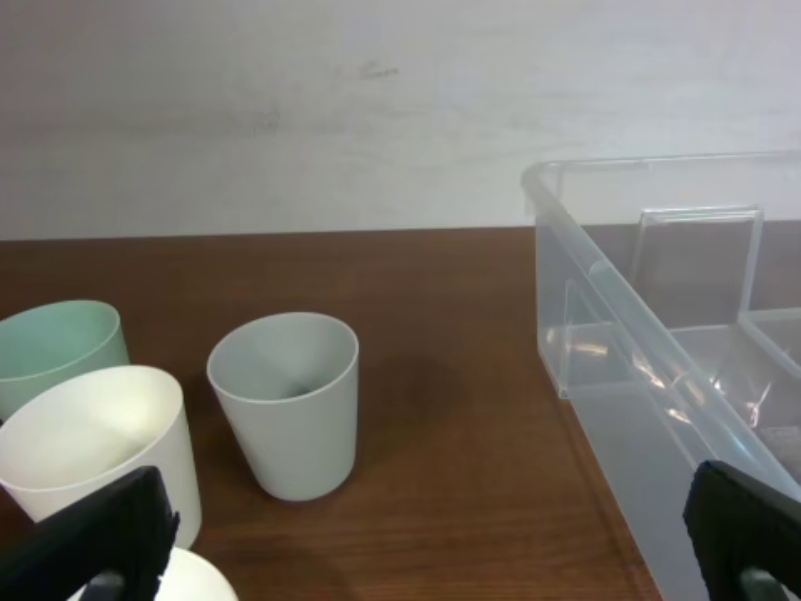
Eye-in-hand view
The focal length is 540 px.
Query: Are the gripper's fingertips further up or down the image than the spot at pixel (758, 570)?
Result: up
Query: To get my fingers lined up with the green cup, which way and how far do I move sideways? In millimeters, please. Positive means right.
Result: -234
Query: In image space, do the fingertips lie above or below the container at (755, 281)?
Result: below
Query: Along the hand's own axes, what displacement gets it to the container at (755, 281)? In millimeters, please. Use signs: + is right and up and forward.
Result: (+249, -98, +314)
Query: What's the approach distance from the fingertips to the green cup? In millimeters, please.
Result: 214
